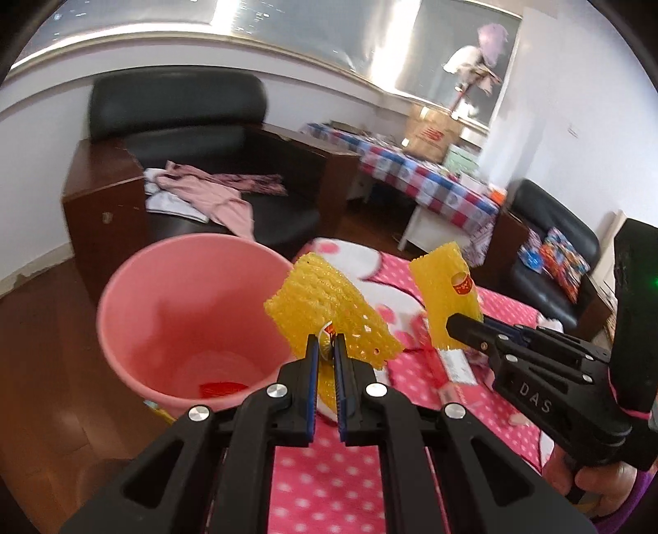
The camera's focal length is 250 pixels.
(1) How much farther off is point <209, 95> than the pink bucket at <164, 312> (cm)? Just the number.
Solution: 45.0
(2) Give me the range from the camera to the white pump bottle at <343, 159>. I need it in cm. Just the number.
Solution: Not in the image.
